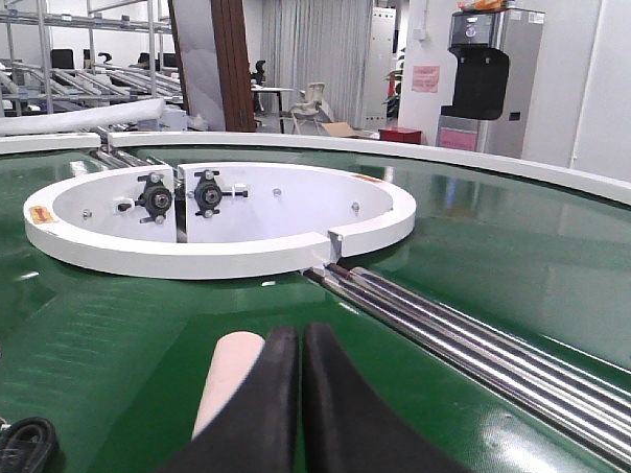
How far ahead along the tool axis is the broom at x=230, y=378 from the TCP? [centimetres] Approximately 18.4 cm.
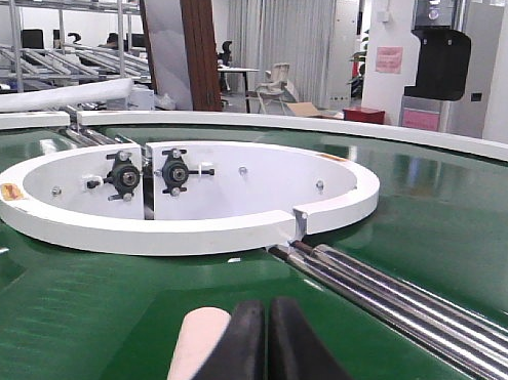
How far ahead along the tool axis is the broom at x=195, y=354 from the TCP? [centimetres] Approximately 18.2 cm.
